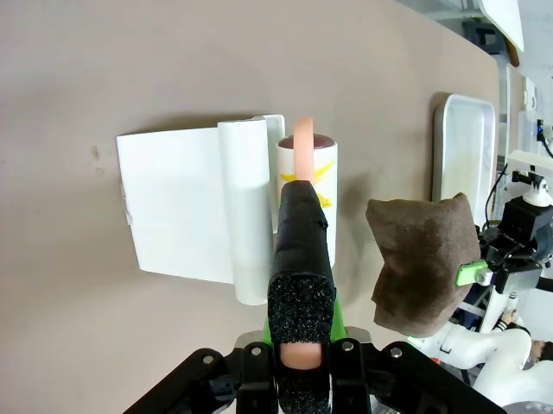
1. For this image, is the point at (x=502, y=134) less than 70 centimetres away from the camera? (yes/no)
No
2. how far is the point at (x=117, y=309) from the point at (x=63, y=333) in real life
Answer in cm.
5.3 centimetres
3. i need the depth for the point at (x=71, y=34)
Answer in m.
0.155 metres
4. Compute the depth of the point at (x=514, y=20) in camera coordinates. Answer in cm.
75.2 centimetres
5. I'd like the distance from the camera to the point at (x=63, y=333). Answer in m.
0.195 metres
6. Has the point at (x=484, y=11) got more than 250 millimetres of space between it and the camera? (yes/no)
Yes
